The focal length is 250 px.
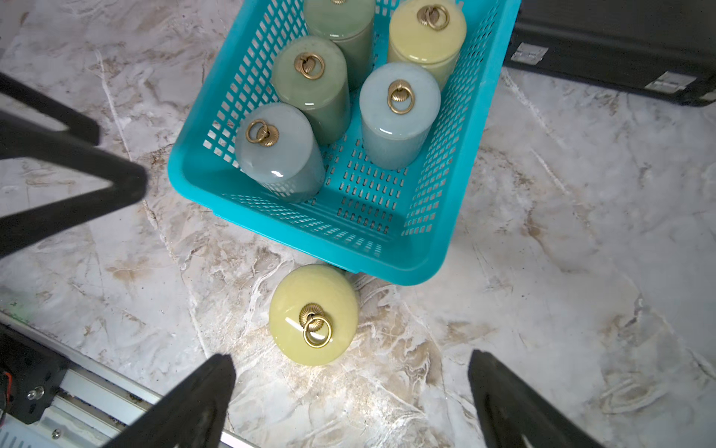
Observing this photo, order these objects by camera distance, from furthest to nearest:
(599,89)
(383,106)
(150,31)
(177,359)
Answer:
(150,31), (599,89), (177,359), (383,106)

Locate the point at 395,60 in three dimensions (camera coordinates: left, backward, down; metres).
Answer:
(-0.046, -0.268, -0.161)

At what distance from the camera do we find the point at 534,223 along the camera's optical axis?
30.8 centimetres

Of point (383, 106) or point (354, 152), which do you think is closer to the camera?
point (383, 106)

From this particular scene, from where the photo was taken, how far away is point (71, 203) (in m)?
0.10

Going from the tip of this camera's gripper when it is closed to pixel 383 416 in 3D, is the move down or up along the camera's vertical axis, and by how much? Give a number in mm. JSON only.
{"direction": "down", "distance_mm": 153}

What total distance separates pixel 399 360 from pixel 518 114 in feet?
1.08

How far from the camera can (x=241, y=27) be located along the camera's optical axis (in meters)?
0.25

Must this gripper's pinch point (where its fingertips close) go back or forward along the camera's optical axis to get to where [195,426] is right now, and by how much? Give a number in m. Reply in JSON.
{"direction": "back", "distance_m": 0.017}

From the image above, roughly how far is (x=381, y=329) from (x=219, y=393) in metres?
0.23

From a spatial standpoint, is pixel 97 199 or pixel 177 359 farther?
pixel 177 359

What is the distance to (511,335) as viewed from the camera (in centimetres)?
28.8

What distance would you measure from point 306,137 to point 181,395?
210 mm

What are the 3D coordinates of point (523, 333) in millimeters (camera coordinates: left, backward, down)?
(-196, -287, 118)

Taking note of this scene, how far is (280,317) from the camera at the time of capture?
0.22 metres

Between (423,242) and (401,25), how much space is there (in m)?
0.20

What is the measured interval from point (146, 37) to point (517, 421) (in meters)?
0.59

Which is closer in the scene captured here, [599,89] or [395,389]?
[395,389]

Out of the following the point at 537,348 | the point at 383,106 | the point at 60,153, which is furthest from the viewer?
the point at 537,348

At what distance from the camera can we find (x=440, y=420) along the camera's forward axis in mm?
278

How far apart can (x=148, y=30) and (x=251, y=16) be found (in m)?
0.27

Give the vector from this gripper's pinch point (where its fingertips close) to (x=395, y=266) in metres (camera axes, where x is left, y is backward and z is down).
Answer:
(-0.035, -0.113, -0.017)

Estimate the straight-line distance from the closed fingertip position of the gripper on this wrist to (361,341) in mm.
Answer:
217

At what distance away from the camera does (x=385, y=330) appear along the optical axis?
297mm

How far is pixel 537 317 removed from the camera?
0.948ft

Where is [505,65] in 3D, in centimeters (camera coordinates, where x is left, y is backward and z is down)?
(-20.7, -34.0, -19.8)

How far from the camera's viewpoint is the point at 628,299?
0.939 feet
